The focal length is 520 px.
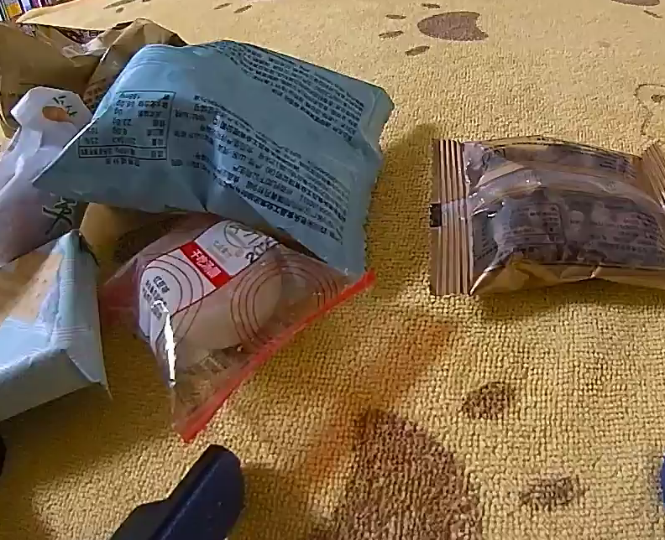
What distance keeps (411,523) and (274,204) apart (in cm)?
8.4

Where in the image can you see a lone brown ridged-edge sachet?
(573, 218)

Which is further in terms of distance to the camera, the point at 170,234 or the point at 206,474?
the point at 170,234

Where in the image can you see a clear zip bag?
(229, 302)

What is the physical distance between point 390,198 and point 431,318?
1.95 inches

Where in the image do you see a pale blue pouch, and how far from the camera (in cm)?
(238, 142), 13.1 cm

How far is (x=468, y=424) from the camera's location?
0.367 feet

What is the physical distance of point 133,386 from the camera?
0.455 feet

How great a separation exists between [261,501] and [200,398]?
27 mm

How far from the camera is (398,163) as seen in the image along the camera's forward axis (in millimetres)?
177

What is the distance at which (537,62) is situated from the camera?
0.698ft

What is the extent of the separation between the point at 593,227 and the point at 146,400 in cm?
13.0

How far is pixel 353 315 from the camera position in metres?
0.14

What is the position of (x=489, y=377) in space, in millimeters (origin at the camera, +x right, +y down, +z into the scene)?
(37, 26, 118)

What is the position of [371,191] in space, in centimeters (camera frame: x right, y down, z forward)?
(1.2, -2.5, 16.1)

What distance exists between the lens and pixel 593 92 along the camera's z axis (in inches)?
7.50

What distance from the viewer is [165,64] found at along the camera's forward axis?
133mm

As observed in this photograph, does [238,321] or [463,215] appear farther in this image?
[463,215]

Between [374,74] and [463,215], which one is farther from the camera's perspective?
[374,74]

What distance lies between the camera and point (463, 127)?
0.609ft
